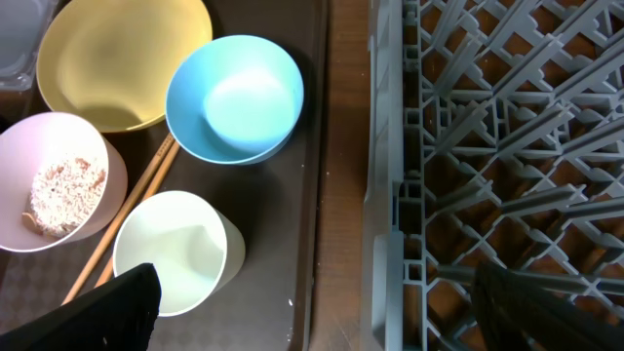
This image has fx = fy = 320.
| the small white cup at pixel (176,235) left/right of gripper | Left. |
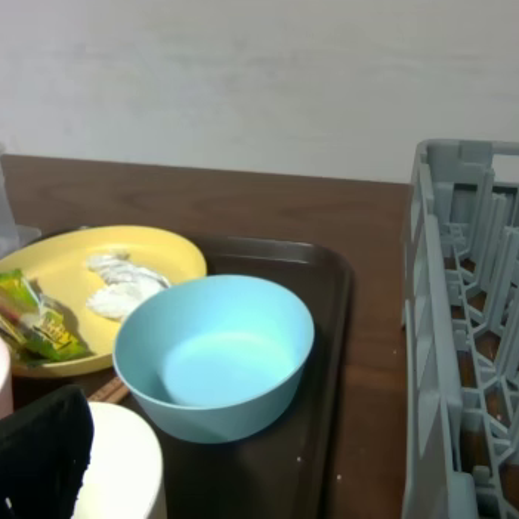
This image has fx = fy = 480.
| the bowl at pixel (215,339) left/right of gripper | Left. |
